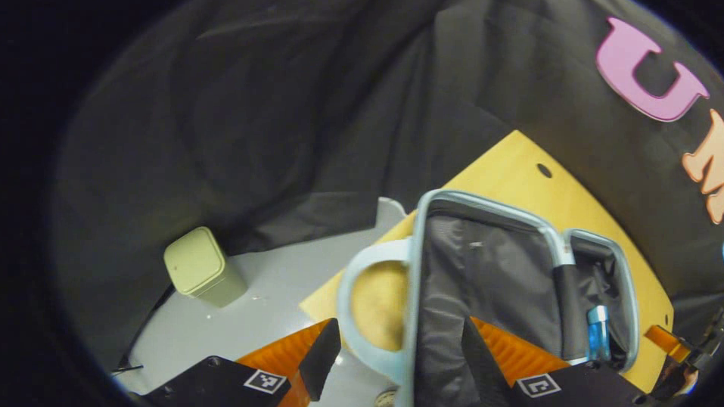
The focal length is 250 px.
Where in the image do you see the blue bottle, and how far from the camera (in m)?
[596,330], 0.209 m

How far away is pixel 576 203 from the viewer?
45.0 cm

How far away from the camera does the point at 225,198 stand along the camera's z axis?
0.589 meters

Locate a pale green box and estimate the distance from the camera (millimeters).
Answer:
(202, 265), 627 millimeters

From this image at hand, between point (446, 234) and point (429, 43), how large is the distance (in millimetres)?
677

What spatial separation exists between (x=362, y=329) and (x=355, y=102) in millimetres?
623

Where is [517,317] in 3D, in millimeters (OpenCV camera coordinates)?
(166, 141, 198)

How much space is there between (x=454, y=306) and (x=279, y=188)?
624 millimetres

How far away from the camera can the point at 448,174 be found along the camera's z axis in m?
0.873

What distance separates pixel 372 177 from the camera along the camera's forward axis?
2.989ft

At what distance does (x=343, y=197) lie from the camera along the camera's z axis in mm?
934

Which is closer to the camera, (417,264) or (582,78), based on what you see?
(417,264)

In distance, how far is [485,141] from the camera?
2.297 feet

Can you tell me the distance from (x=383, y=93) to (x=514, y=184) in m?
0.474

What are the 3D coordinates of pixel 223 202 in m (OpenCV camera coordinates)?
(-0.386, -0.013, 0.596)

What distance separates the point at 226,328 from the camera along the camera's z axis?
0.734 meters

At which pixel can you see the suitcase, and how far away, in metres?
(486,282), 0.230 metres

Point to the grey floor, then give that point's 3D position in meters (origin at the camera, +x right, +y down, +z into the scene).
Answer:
[279,282], at (-0.343, 0.346, 0.890)

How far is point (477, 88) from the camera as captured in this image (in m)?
0.604

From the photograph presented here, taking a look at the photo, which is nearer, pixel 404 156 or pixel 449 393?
pixel 449 393

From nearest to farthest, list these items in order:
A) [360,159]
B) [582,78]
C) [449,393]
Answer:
1. [449,393]
2. [582,78]
3. [360,159]
